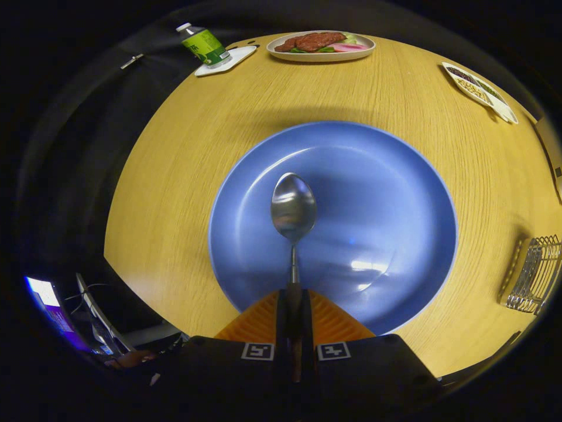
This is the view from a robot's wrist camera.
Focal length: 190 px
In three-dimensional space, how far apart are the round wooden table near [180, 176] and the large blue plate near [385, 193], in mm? Around 245mm
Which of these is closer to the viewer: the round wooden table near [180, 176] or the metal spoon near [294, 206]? The metal spoon
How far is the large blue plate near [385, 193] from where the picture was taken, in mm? Around 145mm
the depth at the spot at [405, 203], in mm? Around 137mm
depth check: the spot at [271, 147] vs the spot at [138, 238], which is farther The spot at [138, 238]
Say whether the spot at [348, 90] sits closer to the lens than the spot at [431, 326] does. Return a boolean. False
